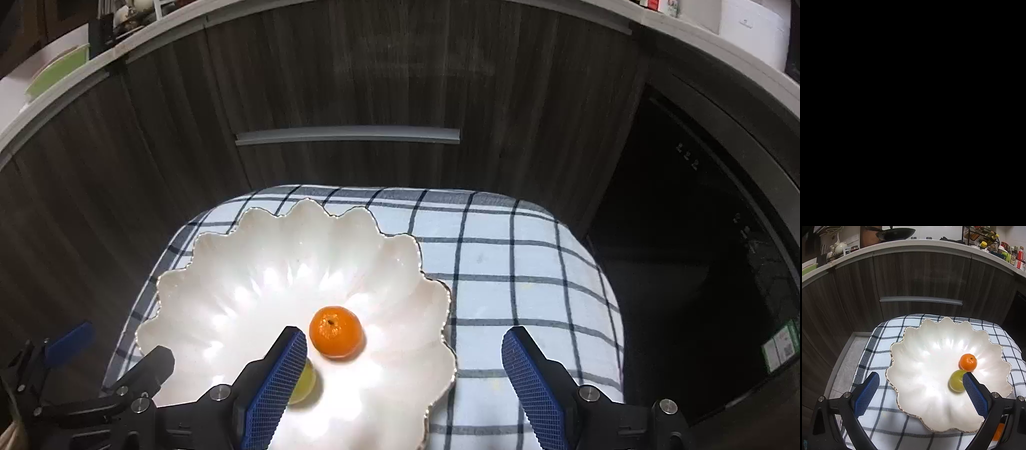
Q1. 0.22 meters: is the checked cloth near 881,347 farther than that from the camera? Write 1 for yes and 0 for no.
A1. 1

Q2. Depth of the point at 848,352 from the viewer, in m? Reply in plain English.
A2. Along the camera's viewing axis, the point at 848,352 is 0.884 meters out.

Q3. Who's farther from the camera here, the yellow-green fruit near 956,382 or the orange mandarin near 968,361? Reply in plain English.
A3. Of the pair the yellow-green fruit near 956,382 and the orange mandarin near 968,361, the one farther out is the orange mandarin.

